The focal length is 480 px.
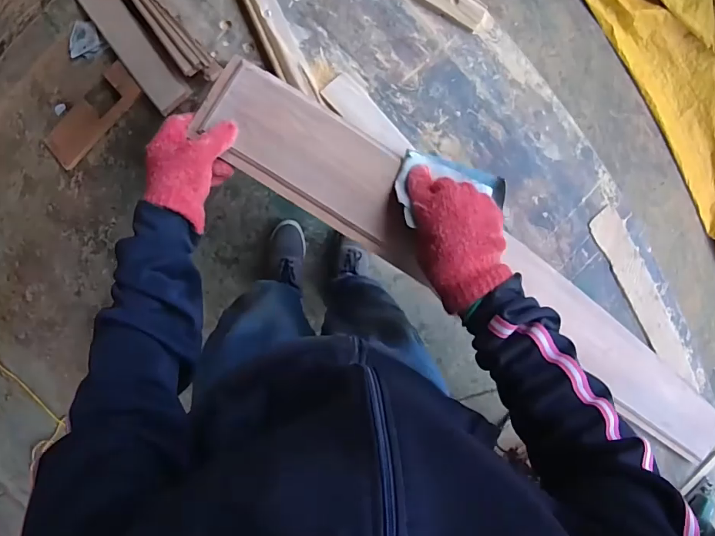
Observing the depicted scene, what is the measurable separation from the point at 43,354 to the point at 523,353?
1390 mm

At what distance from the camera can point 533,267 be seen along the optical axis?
0.535 m

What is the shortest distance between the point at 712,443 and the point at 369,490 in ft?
3.024

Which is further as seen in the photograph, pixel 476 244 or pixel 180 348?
pixel 476 244

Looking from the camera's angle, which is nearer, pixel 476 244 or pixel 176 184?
pixel 176 184

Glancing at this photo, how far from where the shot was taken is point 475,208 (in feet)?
1.442

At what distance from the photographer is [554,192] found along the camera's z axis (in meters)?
0.540

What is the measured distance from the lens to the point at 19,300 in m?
1.158

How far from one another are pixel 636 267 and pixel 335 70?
47.3 centimetres

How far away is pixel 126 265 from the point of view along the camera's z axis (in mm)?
367

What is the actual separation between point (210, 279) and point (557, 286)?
935 millimetres

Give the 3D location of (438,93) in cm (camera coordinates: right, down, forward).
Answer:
(9.2, -19.0, 49.3)

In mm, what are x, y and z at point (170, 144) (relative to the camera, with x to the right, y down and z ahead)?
(-174, -116, 410)

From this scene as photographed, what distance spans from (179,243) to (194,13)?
0.257m

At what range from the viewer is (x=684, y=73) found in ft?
3.931

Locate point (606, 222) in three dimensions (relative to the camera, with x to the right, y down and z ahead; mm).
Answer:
(326, -54, 557)

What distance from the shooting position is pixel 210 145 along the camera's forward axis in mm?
417

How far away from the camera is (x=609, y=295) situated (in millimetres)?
586

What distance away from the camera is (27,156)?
108.3cm

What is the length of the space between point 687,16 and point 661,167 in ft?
1.694
